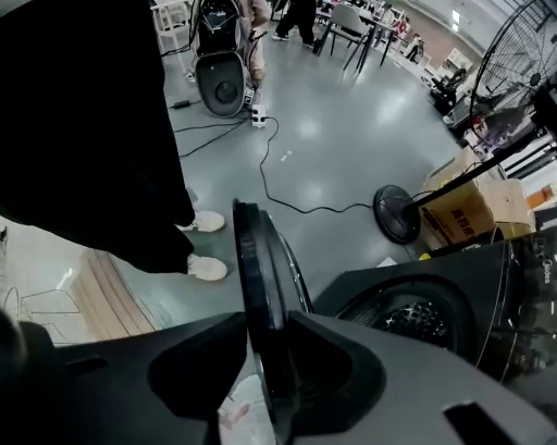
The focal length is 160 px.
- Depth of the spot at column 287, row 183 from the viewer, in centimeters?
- 94.6 cm
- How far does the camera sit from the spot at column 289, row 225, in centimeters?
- 87.1 cm
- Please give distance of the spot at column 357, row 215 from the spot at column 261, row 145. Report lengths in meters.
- 0.738 m
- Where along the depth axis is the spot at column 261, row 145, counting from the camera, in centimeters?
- 100.5 cm
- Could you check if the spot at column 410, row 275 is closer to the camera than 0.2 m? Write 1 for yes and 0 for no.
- 0
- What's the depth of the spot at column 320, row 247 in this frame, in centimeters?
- 85.9 cm
